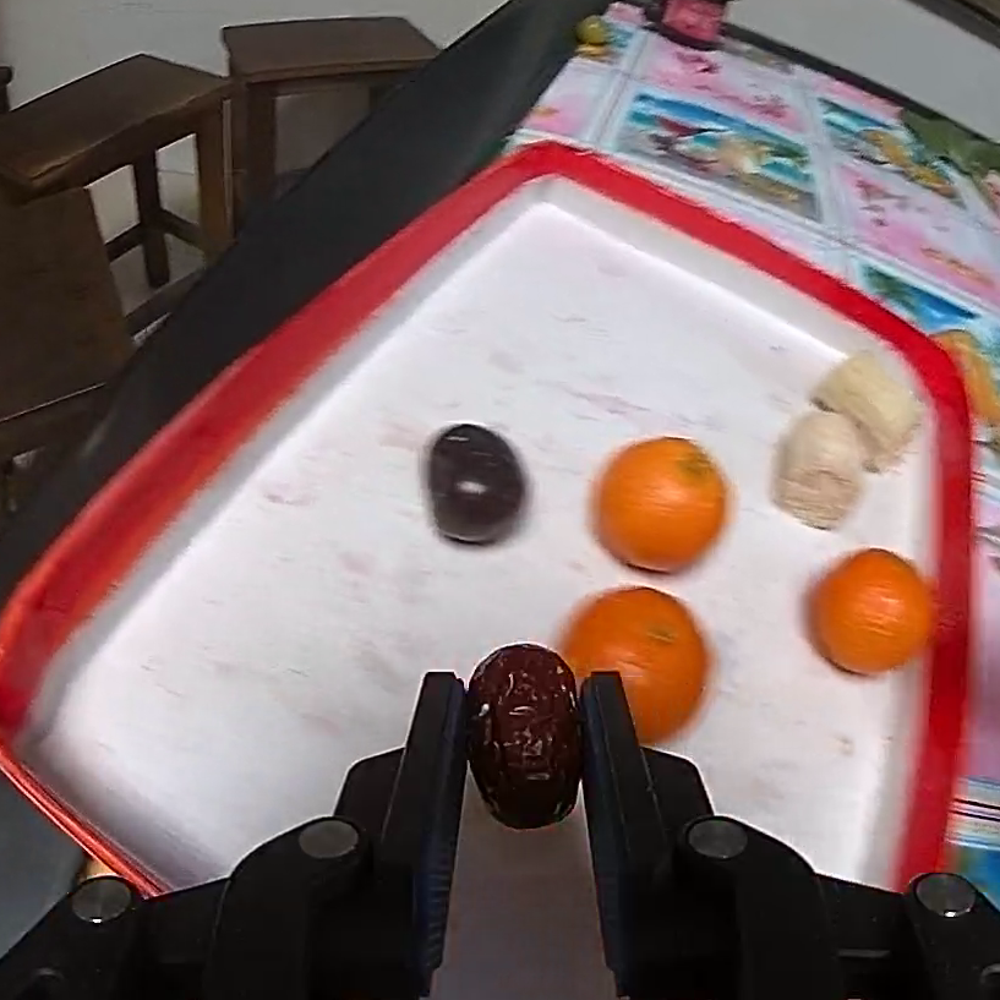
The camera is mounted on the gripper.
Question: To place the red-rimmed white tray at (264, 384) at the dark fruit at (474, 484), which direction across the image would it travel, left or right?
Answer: right

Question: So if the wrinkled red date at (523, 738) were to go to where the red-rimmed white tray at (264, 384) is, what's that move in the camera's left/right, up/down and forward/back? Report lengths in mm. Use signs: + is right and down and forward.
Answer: -68, -67, 78

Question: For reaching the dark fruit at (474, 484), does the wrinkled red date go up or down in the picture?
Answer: up

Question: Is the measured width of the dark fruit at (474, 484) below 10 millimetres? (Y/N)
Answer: N

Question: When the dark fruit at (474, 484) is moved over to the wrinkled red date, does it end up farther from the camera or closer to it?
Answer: closer

